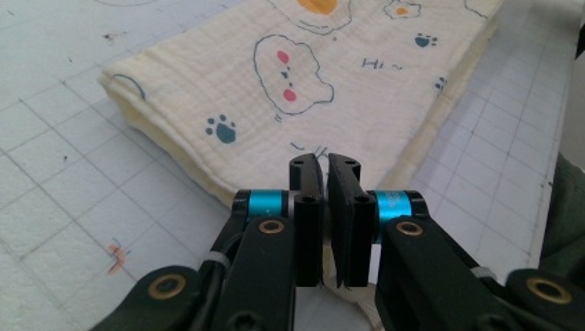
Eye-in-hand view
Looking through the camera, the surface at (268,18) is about 19.2 cm away.
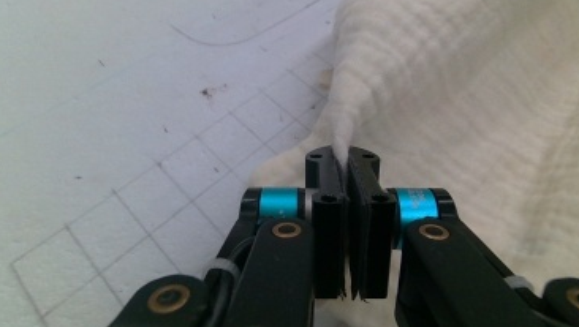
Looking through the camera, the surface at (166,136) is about 15.4 cm away.
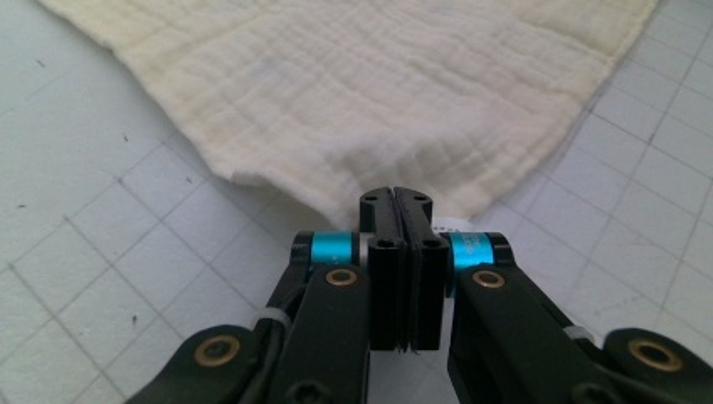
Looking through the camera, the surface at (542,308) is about 6.3 cm away.
